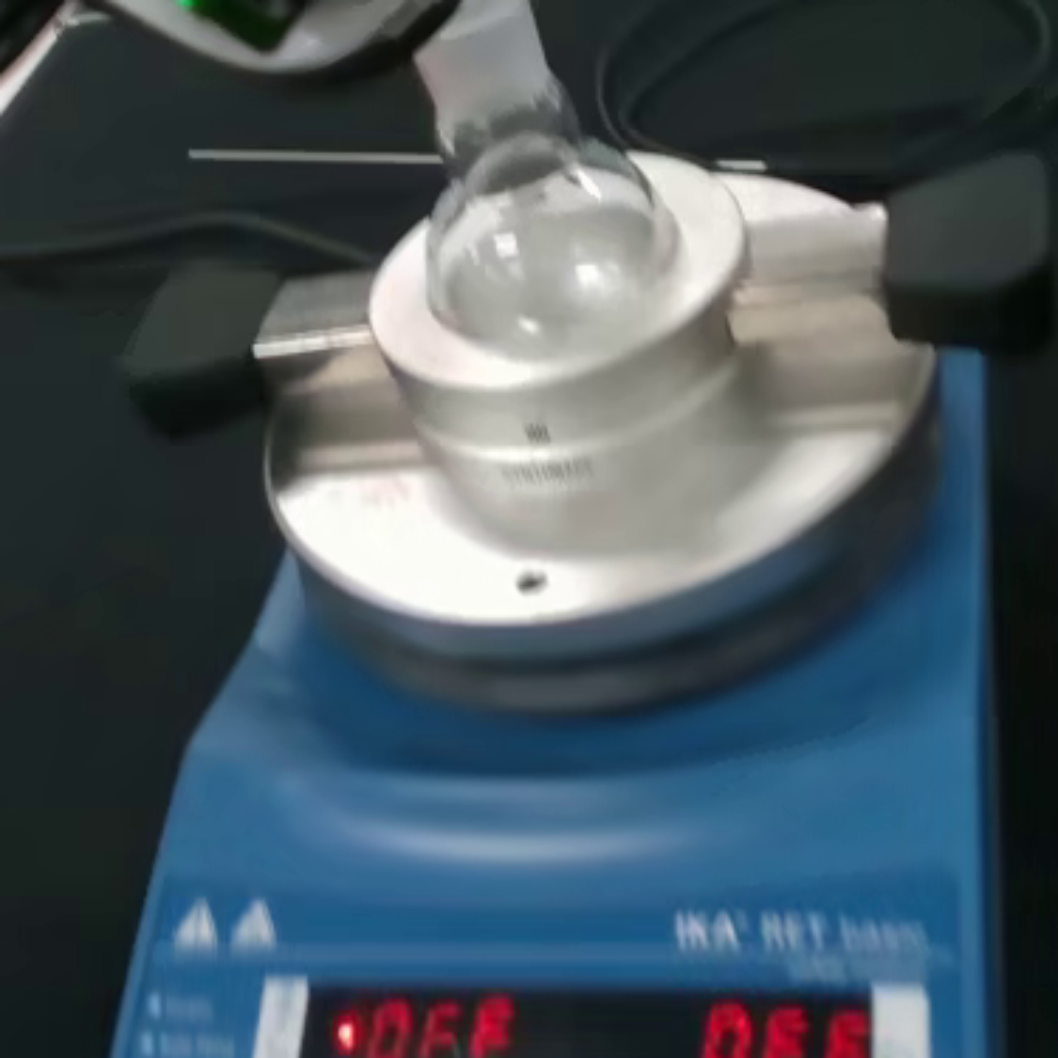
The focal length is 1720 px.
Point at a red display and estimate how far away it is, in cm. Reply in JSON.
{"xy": [591, 1034], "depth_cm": 30.0}
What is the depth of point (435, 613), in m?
0.32
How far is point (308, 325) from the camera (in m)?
0.36
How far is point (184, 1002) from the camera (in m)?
0.33
